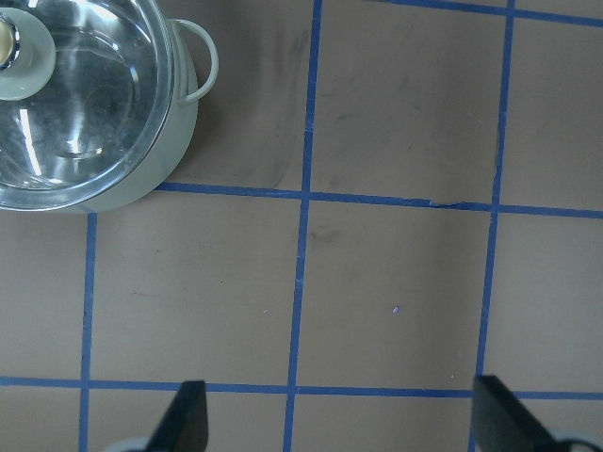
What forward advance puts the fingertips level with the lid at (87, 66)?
10.5 inches
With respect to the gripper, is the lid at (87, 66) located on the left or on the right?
left
